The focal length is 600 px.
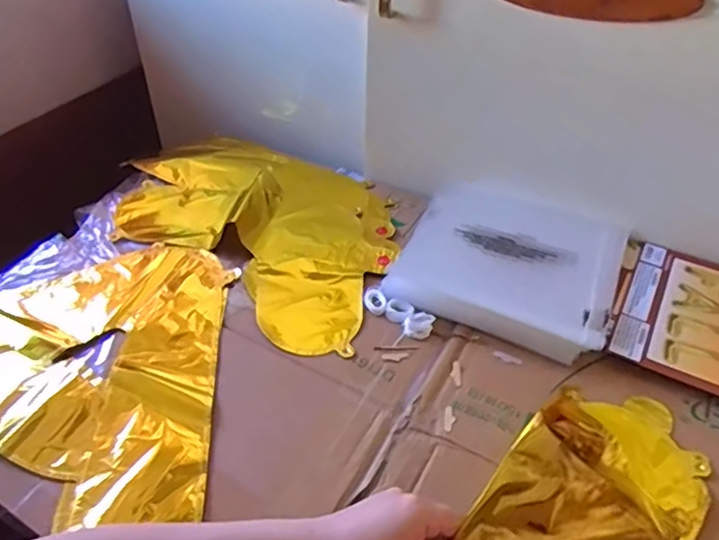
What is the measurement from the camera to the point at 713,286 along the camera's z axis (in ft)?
2.23

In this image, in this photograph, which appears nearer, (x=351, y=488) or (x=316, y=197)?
(x=351, y=488)

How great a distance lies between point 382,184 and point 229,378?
1.233ft

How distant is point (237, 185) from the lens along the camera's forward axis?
81.3 cm

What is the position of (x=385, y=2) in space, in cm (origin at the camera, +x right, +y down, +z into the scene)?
(2.8, -29.9, 67.7)

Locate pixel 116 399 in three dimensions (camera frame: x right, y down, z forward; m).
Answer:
(-0.231, 0.123, 0.552)

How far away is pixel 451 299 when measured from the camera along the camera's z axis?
0.65m

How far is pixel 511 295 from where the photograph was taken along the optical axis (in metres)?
0.64

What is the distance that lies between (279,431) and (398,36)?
468 mm

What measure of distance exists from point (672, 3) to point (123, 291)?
2.014 ft

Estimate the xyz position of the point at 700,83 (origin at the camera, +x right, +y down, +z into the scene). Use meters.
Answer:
(0.326, -0.179, 0.606)

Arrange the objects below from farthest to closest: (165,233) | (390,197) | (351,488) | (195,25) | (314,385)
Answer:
(195,25)
(390,197)
(165,233)
(314,385)
(351,488)

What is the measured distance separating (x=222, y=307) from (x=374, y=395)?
0.19m

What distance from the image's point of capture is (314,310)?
63.8 cm

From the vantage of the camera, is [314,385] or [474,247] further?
[474,247]

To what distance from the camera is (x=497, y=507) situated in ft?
1.36

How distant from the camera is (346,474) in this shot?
0.51 meters

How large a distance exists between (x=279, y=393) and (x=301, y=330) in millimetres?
76

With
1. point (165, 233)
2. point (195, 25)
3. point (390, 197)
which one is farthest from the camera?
point (195, 25)

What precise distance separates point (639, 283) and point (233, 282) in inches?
17.50

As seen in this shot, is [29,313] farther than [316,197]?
No

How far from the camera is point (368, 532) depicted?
0.41m

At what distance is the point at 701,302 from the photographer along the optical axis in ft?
2.17
